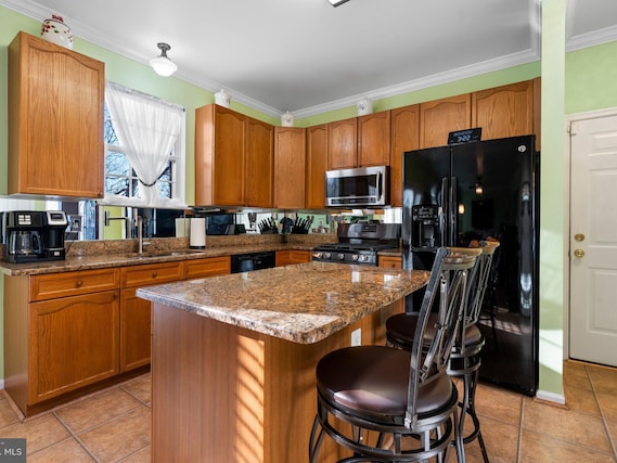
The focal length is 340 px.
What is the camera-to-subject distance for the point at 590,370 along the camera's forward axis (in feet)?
9.24

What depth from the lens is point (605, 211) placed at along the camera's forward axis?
2.90m

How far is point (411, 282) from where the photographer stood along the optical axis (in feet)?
4.89

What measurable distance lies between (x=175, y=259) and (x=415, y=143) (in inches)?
101

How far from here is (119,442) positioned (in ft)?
5.81

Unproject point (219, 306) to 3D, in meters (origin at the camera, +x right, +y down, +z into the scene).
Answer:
(-0.27, 0.23, 1.02)

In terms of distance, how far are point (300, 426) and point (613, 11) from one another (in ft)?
11.8

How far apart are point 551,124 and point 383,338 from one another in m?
1.82

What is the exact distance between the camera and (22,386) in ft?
6.59

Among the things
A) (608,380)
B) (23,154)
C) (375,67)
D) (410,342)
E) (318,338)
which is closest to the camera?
(318,338)

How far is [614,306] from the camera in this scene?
288cm

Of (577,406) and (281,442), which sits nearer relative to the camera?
(281,442)

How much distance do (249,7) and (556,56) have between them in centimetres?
214

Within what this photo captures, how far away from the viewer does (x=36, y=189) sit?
2187 mm

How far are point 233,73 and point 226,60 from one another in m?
0.27

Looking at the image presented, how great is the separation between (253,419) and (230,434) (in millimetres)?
138

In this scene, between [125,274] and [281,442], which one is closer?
[281,442]

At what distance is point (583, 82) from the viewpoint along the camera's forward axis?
2.98m

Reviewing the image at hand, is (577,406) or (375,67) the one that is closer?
(577,406)

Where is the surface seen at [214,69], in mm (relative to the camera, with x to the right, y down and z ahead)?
(-977, -1666, 3441)

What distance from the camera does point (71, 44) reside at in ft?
7.85

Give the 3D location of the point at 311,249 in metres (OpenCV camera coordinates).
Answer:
(0.03, 0.20, 3.67)

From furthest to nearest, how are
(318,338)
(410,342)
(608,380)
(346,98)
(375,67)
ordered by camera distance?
(346,98)
(375,67)
(608,380)
(410,342)
(318,338)
